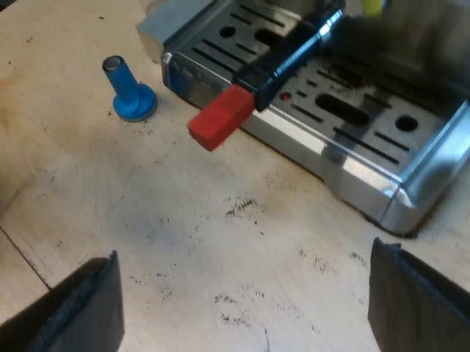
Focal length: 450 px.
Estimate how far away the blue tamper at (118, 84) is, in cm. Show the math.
Physical size ≈ 7.3 cm
Edge pixels: (102, 67), (148, 116)
Apparent size = √((148 − 102)² + (116 − 67)²) = 67 px
Depth = focal length × physical size / apparent size = 450 × 7.3 / 67 = 49.0 cm
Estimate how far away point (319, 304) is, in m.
0.39
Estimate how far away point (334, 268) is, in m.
0.41
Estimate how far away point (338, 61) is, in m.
0.45
